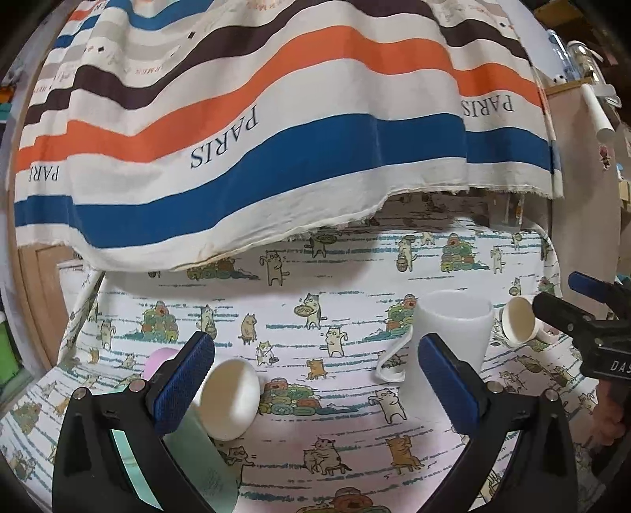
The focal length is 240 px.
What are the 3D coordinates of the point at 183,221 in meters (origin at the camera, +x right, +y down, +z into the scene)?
(-0.162, -0.053, 0.268)

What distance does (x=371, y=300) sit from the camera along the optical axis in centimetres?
35.3

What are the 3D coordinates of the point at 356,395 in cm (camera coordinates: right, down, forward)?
(4.4, 14.0, 22.6)

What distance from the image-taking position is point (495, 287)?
349 mm

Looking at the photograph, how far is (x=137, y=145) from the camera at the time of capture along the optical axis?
27.1 centimetres

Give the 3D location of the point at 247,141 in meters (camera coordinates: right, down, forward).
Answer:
(-0.076, -0.139, 0.243)

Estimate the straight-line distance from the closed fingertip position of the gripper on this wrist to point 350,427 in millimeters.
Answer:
131

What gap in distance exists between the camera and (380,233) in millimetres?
350

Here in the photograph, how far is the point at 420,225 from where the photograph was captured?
1.337 ft

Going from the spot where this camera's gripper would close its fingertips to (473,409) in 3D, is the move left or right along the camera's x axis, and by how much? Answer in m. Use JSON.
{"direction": "right", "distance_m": 0.051}

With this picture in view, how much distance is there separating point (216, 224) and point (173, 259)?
0.236 feet

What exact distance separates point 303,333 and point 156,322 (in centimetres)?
23.6

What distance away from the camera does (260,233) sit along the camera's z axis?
0.243 m

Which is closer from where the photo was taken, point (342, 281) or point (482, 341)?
point (482, 341)

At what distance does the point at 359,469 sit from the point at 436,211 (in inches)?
19.82

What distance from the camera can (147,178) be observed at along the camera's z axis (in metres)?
0.277

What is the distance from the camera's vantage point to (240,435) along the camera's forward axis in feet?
0.563

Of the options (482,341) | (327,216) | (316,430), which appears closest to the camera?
(482,341)

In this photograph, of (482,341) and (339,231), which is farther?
(339,231)

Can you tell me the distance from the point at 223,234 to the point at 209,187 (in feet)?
0.249

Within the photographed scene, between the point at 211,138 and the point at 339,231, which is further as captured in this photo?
the point at 339,231

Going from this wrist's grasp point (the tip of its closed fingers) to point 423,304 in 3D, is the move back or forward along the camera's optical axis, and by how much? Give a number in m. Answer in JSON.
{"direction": "forward", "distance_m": 0.057}

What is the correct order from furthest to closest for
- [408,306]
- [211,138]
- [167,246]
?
[408,306] > [211,138] > [167,246]

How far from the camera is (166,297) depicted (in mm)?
325

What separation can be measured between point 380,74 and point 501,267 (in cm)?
38.4

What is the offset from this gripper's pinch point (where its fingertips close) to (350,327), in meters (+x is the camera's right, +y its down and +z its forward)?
(0.052, 0.059, 0.212)

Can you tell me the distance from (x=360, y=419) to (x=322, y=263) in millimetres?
212
